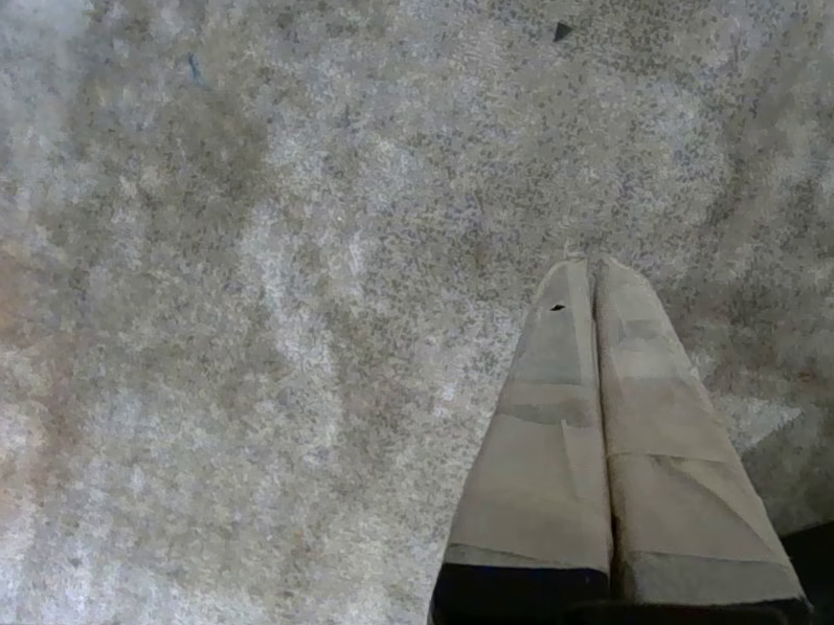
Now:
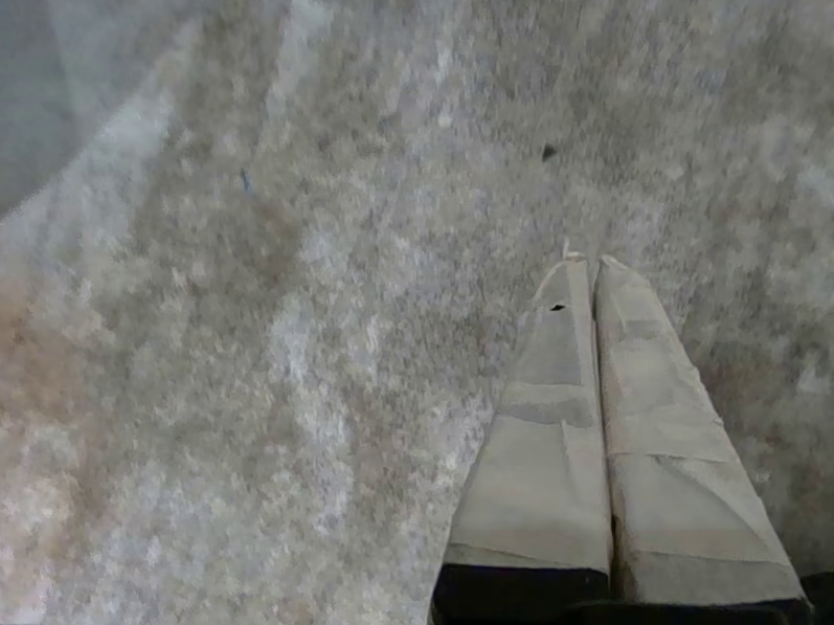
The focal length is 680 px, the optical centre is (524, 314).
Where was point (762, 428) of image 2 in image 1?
[796, 362]
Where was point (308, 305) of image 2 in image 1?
[280, 218]
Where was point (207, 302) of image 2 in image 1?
[164, 214]
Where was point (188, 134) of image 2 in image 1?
[118, 6]
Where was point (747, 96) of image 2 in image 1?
out of view
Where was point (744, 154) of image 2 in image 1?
[805, 34]
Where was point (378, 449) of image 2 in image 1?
[368, 379]
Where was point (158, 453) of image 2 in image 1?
[129, 381]
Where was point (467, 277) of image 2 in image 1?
[463, 187]
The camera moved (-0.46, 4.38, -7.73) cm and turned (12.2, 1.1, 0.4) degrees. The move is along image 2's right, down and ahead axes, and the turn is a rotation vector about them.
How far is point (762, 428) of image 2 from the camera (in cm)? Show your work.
In image 1: (796, 362)
Lens distortion: small
Corrected for the turn = (796, 362) rotated by (-12.2, -1.1, -0.4) degrees = (792, 509)
Disparity in y = 509 - 428 = 81 px
Pixels from centre = 509 - 314 = 195 px
Depth = (focal length * move down - pixels from centre * move ahead) / disparity = (680 * 4.38 - 195 * (-7.73)) / 81 = (2978.4 - (-1507.35)) / 81 = 4485.75 / 81 = 55.4 cm
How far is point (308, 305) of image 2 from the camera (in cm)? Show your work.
In image 1: (280, 218)
Lens distortion: small
Corrected for the turn = (280, 218) rotated by (-12.2, -1.1, -0.4) degrees = (267, 365)
Disparity in y = 365 - 305 = 60 px
Pixels from centre = 365 - 314 = 51 px
Depth = (focal length * move down - pixels from centre * move ahead) / disparity = (680 * 4.38 - 51 * (-7.73)) / 60 = (2978.4 - (-394.23)) / 60 = 3372.63 / 60 = 56.2 cm
